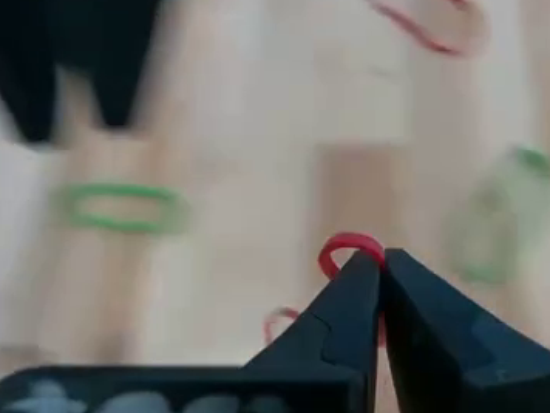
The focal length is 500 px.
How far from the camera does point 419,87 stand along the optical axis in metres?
0.28

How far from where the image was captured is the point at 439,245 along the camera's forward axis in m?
0.24

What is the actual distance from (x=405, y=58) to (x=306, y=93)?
0.207 ft

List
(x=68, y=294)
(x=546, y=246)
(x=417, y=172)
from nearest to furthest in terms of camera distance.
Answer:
1. (x=546, y=246)
2. (x=417, y=172)
3. (x=68, y=294)

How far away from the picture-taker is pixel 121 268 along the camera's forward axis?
281 millimetres

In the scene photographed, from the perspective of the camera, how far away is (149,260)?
0.915 feet

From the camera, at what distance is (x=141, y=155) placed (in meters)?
0.31

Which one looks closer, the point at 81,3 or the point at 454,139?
the point at 81,3

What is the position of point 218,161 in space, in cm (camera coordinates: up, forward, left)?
(2.6, 29.3, 3.1)

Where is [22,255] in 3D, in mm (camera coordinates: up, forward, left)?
(-27, 301, 140)

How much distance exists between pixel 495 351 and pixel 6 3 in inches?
5.11

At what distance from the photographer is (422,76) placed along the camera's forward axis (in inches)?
11.05

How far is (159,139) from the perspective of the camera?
31.0cm

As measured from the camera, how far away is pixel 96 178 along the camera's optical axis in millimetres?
311

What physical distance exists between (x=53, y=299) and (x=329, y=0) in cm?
24.3

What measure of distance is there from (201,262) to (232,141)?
73 mm

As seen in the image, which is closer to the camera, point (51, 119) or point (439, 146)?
point (51, 119)
